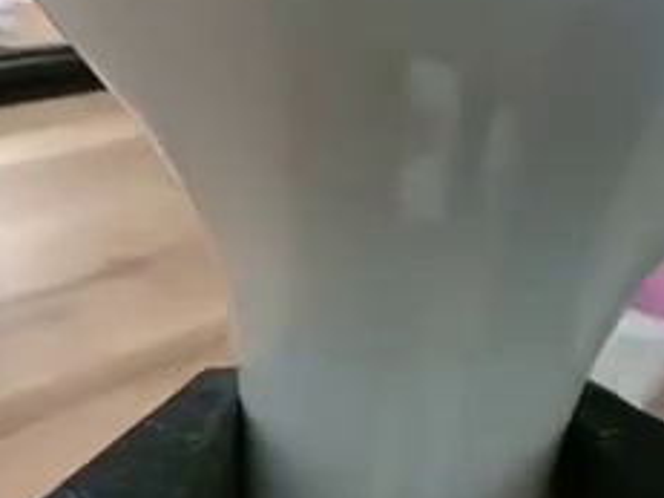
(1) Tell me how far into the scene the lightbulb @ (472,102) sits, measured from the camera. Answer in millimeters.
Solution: Somewhere near 66mm.
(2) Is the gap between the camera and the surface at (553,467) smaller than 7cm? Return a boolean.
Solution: False
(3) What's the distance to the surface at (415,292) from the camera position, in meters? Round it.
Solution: The depth is 0.08m.
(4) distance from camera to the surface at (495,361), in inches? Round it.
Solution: Estimated at 3in.
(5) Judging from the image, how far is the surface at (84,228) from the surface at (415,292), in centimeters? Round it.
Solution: approx 29cm
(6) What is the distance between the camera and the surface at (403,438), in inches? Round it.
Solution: 3in from the camera.
